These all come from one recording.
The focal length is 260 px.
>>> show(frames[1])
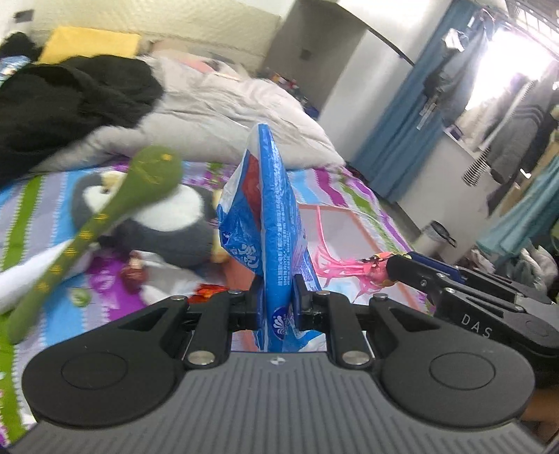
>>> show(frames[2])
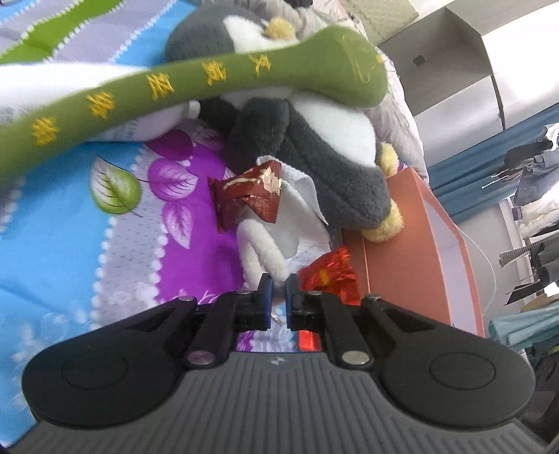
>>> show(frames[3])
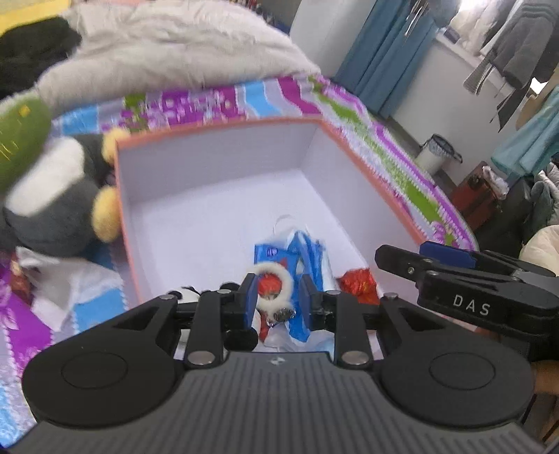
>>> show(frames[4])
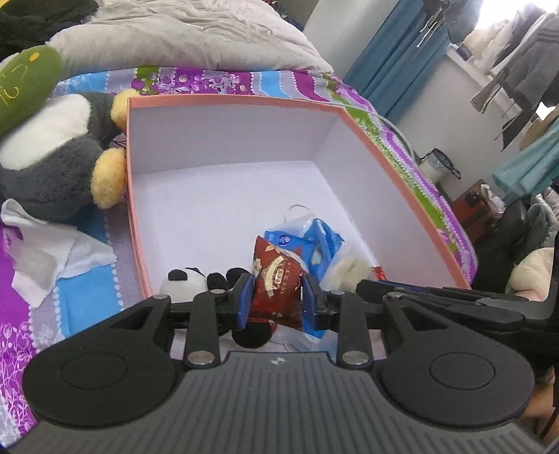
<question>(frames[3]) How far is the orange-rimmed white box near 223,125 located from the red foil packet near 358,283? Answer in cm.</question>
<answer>27.4 cm</answer>
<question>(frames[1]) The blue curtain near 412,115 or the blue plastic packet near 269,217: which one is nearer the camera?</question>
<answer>the blue plastic packet</answer>
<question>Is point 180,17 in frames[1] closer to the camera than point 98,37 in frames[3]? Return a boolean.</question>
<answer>false</answer>
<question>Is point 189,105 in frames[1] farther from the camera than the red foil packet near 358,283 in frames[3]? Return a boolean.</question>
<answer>true</answer>
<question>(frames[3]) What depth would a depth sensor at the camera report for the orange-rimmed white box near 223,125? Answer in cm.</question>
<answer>31.7 cm</answer>
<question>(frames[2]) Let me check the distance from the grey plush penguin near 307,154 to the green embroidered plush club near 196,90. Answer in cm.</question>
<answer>11.2 cm</answer>
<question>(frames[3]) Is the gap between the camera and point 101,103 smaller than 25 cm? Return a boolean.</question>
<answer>false</answer>
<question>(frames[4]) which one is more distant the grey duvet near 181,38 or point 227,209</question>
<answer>the grey duvet near 181,38</answer>
